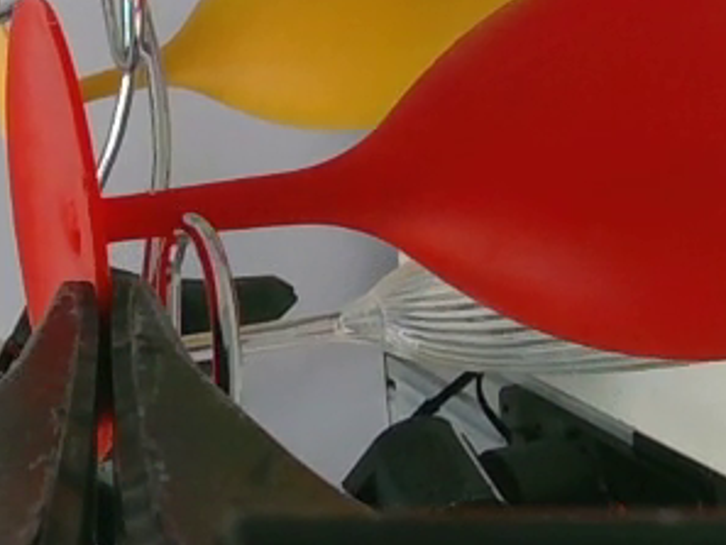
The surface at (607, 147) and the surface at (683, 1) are twenty-eight millimetres apart.
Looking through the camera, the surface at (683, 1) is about one hundred seventy-seven millimetres away.
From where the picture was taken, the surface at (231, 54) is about three hundred twenty-nine millimetres away.
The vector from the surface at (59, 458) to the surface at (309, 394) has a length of eight hundred ninety-eight millimetres.
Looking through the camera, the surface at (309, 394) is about nine hundred seventy-three millimetres away.
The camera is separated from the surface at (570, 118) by one hundred seventy-three millimetres.
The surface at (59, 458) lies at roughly eighty-one millimetres from the camera.
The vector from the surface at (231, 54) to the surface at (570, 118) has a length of one hundred seventy-eight millimetres.
